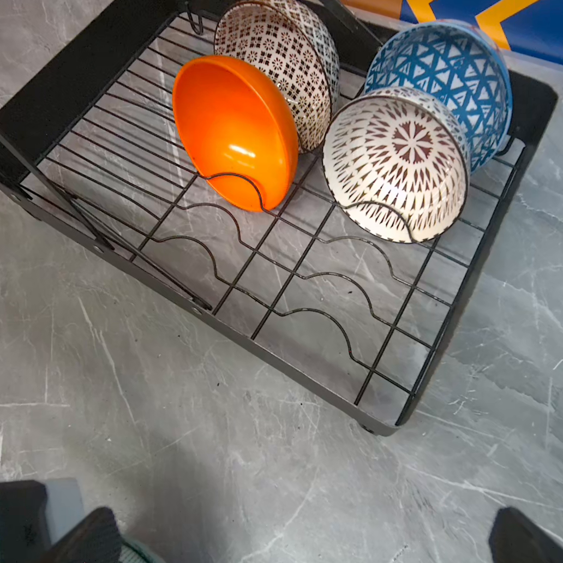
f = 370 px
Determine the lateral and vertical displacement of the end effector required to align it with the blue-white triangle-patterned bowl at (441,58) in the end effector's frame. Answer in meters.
right 0.111 m, then up 0.129 m

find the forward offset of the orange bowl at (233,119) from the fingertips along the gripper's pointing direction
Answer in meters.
0.283 m

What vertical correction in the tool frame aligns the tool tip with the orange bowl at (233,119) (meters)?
up 0.087 m

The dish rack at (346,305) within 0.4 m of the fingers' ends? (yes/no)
yes

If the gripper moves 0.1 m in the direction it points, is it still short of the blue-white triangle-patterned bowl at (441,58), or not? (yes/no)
yes

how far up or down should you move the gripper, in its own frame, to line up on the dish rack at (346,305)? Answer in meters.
down 0.045 m

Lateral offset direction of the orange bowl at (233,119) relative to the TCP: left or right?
left

